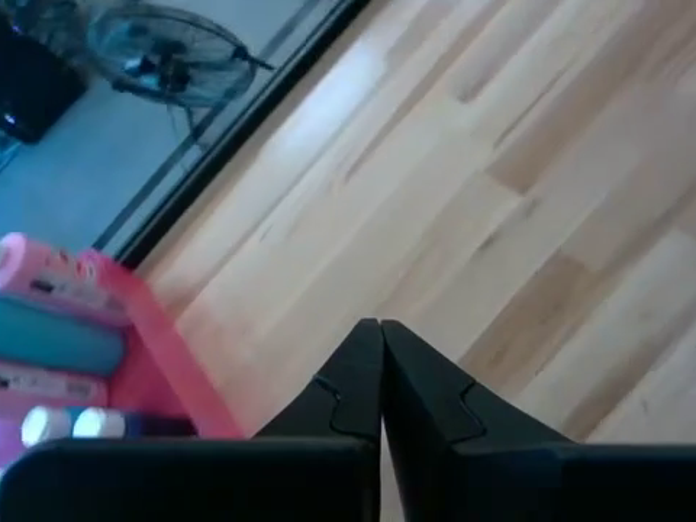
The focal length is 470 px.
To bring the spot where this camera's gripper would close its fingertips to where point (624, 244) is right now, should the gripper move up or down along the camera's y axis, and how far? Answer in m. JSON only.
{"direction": "up", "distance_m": 0.031}

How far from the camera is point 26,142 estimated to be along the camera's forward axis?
2.410 meters

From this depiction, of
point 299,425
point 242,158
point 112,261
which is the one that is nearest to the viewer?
point 299,425

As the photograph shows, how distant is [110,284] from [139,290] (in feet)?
0.137

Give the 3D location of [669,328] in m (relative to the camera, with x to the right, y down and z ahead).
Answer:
(0.190, 0.040, 0.283)

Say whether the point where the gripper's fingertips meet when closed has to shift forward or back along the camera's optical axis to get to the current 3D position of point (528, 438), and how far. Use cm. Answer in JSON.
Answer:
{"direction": "back", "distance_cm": 5.2}

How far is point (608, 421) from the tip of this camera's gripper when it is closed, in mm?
234

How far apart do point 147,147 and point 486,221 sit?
1.968 metres

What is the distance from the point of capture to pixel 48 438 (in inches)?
12.79

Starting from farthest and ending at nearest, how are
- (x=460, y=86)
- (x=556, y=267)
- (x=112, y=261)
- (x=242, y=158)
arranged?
1. (x=242, y=158)
2. (x=112, y=261)
3. (x=460, y=86)
4. (x=556, y=267)

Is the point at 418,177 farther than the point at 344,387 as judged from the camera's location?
Yes

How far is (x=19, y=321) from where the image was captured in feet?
1.191

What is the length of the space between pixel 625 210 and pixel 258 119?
0.350m

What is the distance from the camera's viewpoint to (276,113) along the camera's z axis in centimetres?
49.5

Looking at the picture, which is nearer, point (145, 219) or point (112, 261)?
point (112, 261)

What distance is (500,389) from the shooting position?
0.307 meters

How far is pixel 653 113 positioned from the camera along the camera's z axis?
0.334 m

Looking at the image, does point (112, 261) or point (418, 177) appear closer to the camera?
point (418, 177)

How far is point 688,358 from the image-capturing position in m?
0.273

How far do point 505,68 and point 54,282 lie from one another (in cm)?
41.5

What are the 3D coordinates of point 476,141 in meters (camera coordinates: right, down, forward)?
(0.103, -0.097, 0.384)

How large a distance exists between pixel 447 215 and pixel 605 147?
11.9 centimetres

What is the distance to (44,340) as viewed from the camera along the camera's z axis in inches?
15.04

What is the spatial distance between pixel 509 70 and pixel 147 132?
1.979 meters

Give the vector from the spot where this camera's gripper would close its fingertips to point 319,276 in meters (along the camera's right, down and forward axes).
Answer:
(-0.031, -0.007, 0.287)

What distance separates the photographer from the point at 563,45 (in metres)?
0.384

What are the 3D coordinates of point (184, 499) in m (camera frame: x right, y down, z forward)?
(-0.013, 0.018, 0.036)
